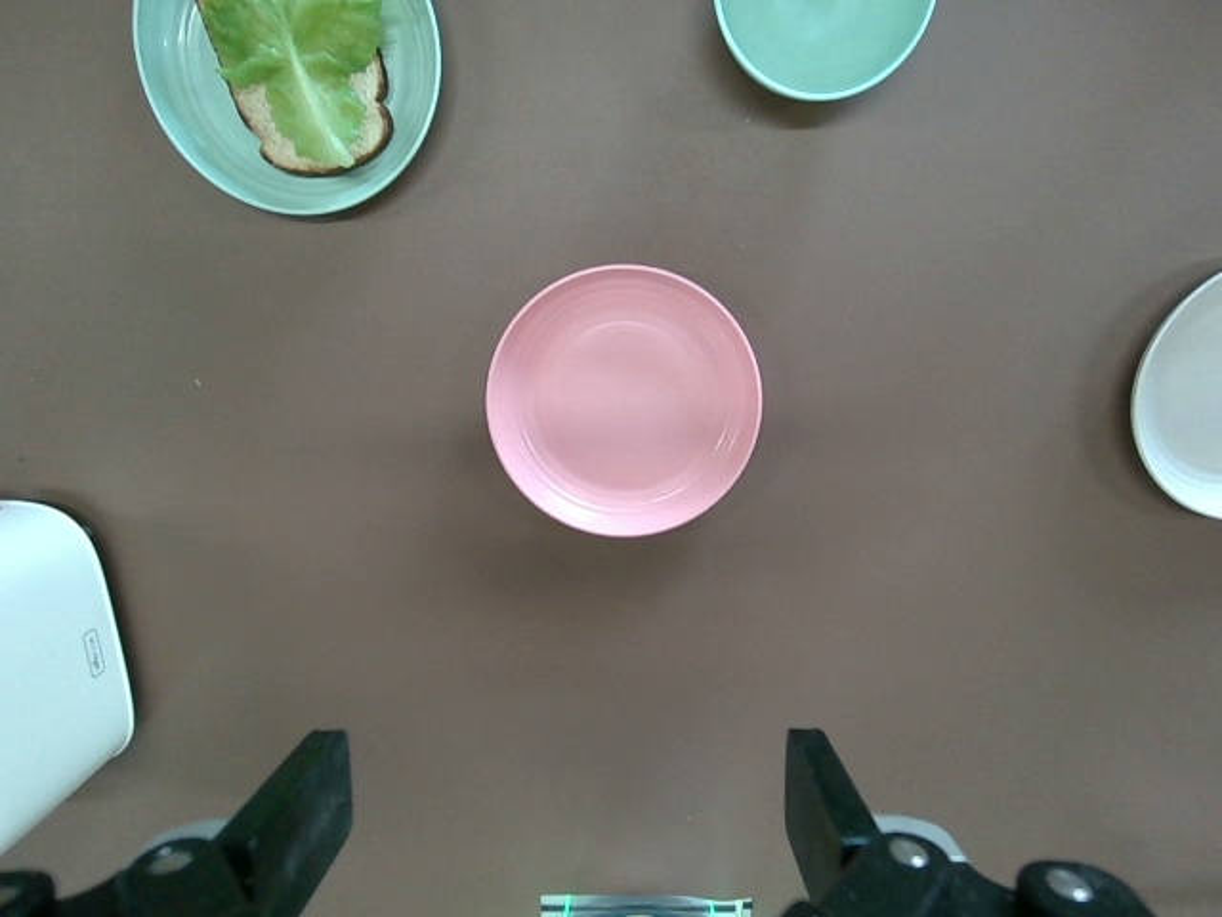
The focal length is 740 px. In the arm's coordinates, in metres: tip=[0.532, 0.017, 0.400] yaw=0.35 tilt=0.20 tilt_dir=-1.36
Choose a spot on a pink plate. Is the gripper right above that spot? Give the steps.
Pink plate: at (625, 400)
Going straight down, the gripper lands at: (617, 396)
Gap right in the image ≈ 0.005 m
Gap up in the image ≈ -0.003 m
Image right, in the arm's axes = (cos(yaw), sin(yaw)) = (cos(0.35), sin(0.35)) = (0.939, 0.343)
Image up, in the arm's axes = (-sin(yaw), cos(yaw)) = (-0.343, 0.939)
Move = gap right × image right + gap up × image up = 0.005 × (0.939, 0.343) + (-0.003) × (-0.343, 0.939) = (0.006, -0.001) m
Goal = tip + move = (0.532, 0.017) + (0.006, -0.001) = (0.538, 0.016) m
Distance to move = √(0.006² + (-0.001)²) = 0.006 m
Lined up (within 0.02 m)? 0.006 < 0.02, so yes
